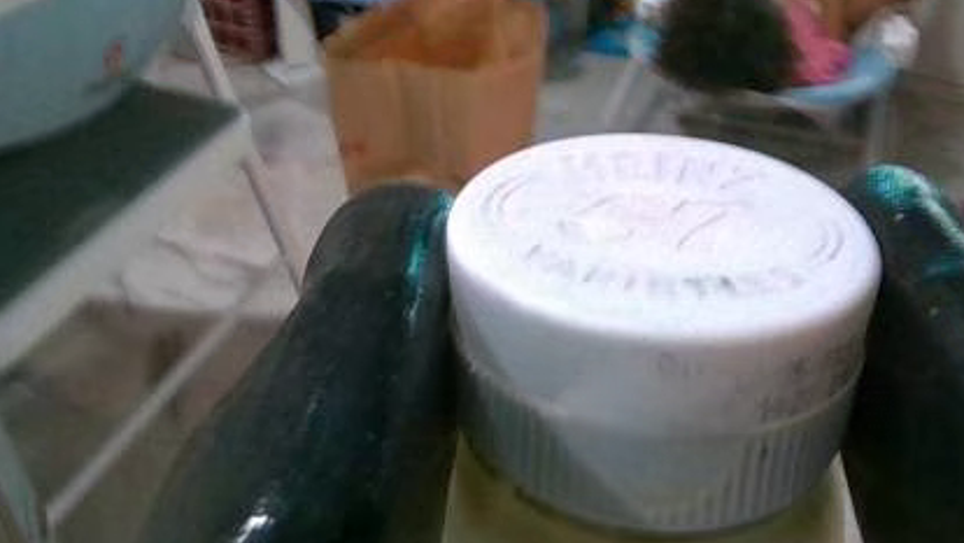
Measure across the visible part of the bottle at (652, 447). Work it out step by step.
Real size ≈ 3.0 cm
Opposite edges: (463, 436), (833, 458)
Size in the image = √((833 - 463)² + (458 - 436)²) = 371 px
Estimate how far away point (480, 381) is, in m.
0.073
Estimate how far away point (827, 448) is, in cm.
7.6
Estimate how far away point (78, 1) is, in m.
0.802
